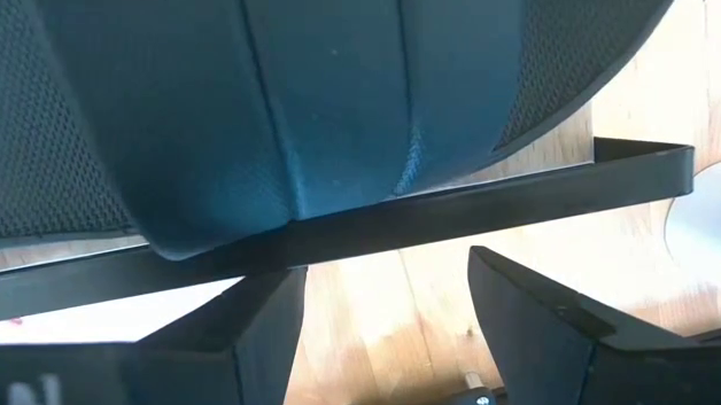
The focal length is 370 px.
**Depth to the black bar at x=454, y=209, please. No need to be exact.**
The black bar at x=454, y=209 is at a depth of 9 centimeters.

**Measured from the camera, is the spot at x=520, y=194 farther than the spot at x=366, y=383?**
no

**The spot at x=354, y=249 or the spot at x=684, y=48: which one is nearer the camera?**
Depth-wise, of the spot at x=354, y=249 and the spot at x=684, y=48, the nearer is the spot at x=354, y=249.

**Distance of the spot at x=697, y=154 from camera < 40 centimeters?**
yes

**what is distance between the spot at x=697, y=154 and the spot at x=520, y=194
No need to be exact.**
The real-world distance between the spot at x=697, y=154 and the spot at x=520, y=194 is approximately 28 centimeters.

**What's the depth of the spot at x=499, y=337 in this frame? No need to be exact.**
Looking through the camera, the spot at x=499, y=337 is about 9 centimeters away.

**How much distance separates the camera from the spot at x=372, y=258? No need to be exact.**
Measured from the camera, the spot at x=372, y=258 is 28 centimeters away.

